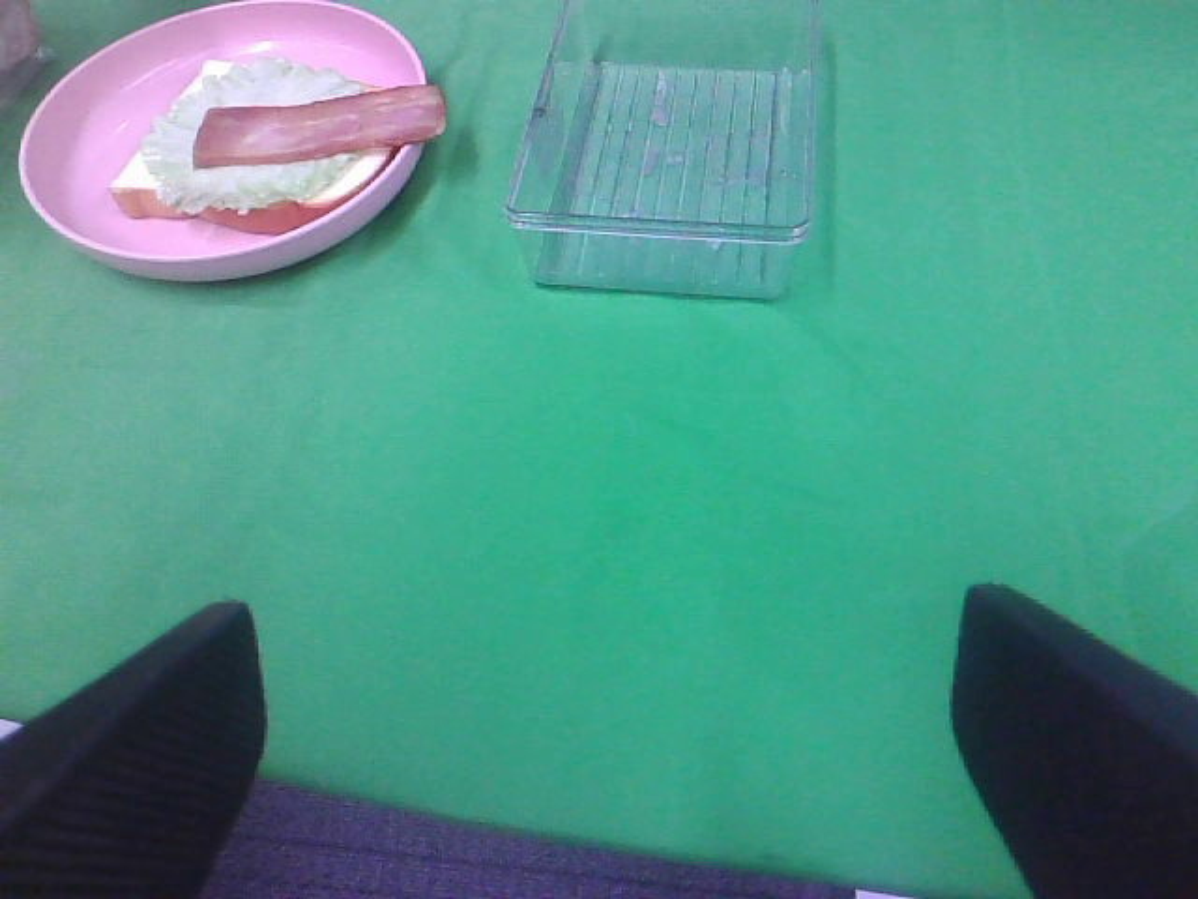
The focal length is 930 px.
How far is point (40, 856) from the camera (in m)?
0.074
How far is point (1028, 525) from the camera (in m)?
0.346
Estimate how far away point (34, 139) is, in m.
0.470
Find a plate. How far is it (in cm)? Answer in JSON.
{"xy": [98, 113], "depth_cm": 50.5}
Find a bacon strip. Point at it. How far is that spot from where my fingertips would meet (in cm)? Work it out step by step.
Where the fingertips would meet: at (600, 659), depth ≈ 12.0 cm
Bacon strip: at (238, 135), depth ≈ 43.7 cm
Forward = object depth − fingertip depth = 43.7 − 12.0 = 31.7 cm
Right of the fingertips ≈ -16.7 cm
Down from the fingertips ≈ -16.1 cm
Distance = √(forward² + right² + down²) = √(31.7² + (-16.7)² + (-16.1)²) = 39.3 cm
